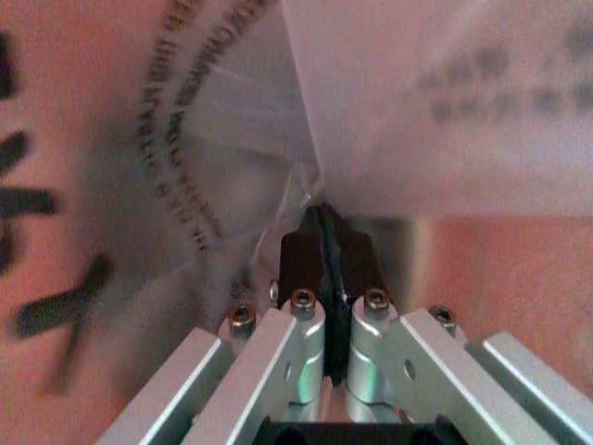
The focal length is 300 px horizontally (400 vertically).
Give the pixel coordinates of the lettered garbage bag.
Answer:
[417, 111]

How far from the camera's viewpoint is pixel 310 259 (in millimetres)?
111
